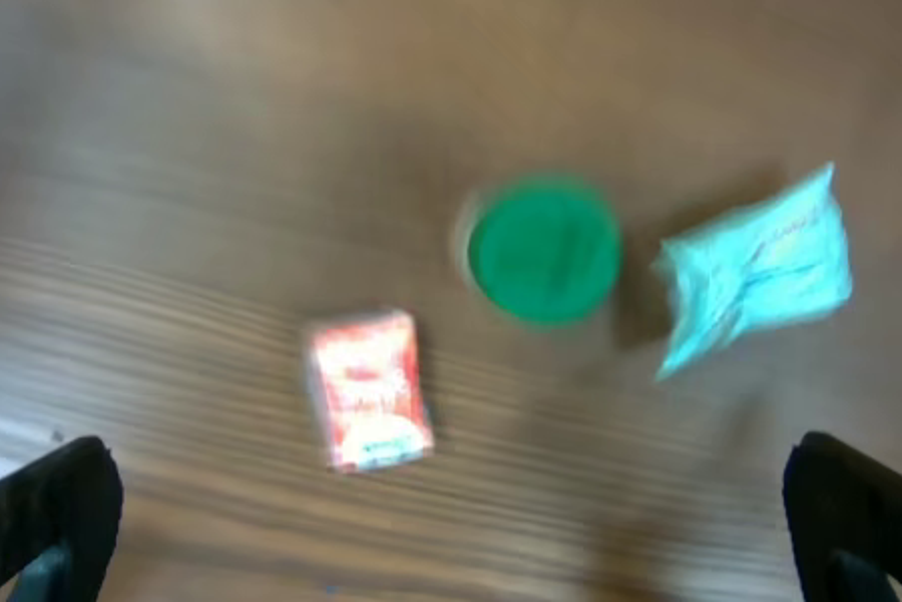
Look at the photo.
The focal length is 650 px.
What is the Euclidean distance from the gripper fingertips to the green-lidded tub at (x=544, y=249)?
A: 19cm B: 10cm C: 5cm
A: 19cm
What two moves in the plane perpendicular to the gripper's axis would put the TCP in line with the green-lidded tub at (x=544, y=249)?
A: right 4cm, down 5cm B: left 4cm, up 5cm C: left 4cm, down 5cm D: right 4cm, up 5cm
A: right 4cm, down 5cm
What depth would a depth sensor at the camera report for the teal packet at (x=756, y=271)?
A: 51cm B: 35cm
B: 35cm
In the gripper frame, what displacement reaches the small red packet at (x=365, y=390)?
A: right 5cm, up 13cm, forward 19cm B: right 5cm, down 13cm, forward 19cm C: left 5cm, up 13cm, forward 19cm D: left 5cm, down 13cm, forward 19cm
D: left 5cm, down 13cm, forward 19cm
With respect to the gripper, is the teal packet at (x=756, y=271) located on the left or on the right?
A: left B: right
B: right
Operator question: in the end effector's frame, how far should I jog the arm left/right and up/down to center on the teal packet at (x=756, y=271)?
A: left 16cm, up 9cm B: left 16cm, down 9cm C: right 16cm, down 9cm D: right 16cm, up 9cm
C: right 16cm, down 9cm
